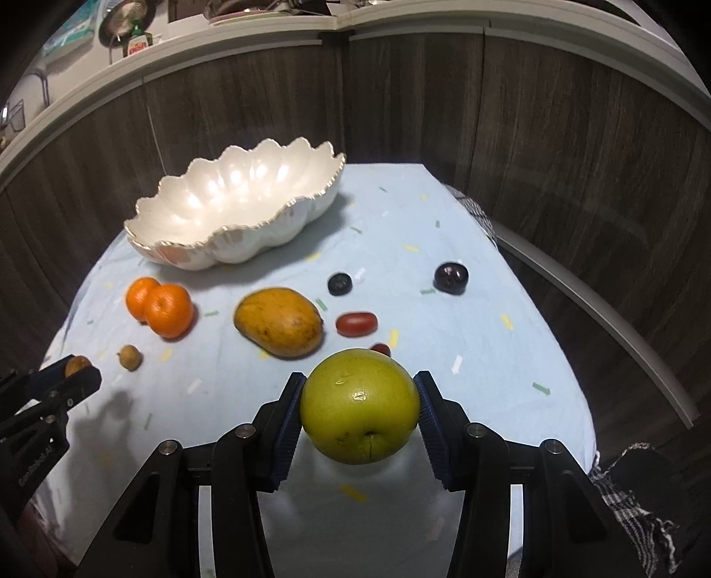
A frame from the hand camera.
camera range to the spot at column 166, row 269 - 27 centimetres
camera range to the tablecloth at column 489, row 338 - 19 centimetres
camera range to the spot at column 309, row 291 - 24 centimetres
